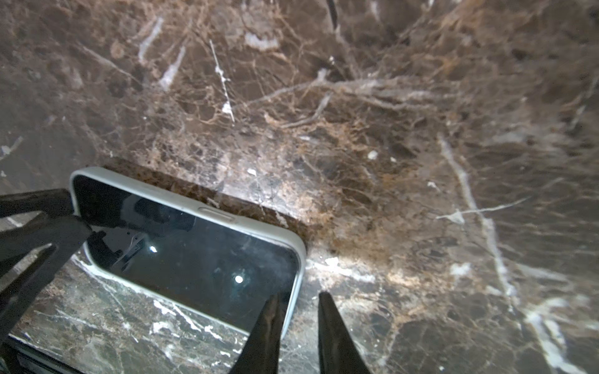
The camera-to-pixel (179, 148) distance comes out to 11.6 cm.
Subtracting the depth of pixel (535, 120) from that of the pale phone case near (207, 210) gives 3.9 cm.
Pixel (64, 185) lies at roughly 14.7 cm from the camera.
